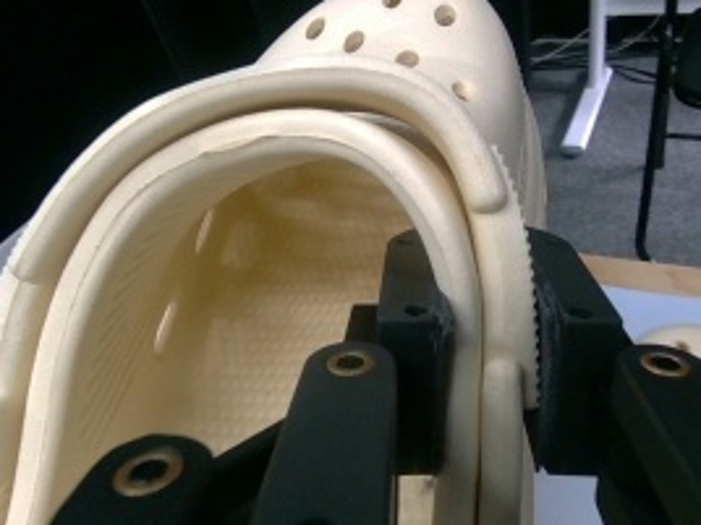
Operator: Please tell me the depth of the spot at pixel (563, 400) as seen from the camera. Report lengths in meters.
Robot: Depth: 0.076 meters.
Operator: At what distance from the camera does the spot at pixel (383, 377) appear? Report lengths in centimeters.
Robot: 7.0 centimeters.
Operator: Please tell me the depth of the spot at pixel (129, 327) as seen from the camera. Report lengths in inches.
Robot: 4.7 inches from the camera.
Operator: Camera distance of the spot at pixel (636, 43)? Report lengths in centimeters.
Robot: About 183.1 centimeters from the camera.
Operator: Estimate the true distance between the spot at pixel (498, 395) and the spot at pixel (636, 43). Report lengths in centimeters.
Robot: Around 214.4 centimeters.
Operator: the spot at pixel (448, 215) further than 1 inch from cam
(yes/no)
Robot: yes
